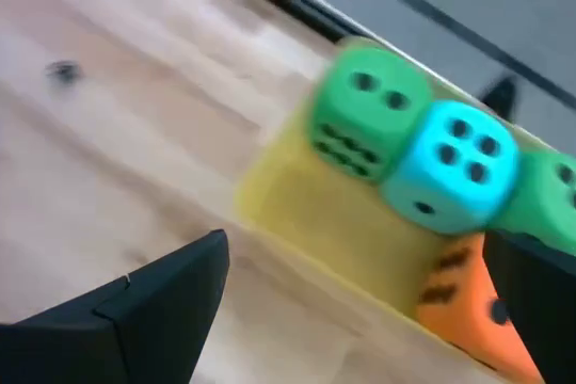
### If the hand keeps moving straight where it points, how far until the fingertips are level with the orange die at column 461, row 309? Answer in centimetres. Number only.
8.7

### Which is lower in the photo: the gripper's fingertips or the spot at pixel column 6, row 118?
the gripper's fingertips

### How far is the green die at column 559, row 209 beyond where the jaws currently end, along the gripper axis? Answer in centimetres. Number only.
12.7

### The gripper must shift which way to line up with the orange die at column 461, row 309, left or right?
right

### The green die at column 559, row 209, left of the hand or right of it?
right

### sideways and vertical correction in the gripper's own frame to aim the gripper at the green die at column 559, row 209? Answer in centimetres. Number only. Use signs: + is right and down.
[14.8, 4.2]

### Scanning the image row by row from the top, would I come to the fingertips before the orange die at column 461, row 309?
yes

